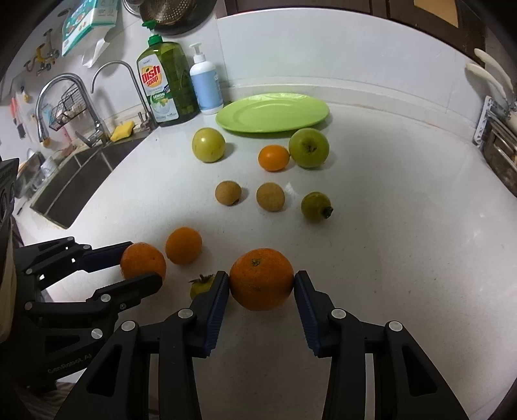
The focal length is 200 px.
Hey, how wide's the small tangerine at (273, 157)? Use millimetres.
39 mm

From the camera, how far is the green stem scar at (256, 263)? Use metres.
0.117 m

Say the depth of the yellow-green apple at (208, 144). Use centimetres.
25.0 cm

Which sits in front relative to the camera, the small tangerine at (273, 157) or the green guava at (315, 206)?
the green guava

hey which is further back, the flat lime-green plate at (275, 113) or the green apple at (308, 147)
the flat lime-green plate

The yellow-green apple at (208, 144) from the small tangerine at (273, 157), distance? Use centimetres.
9.3 cm

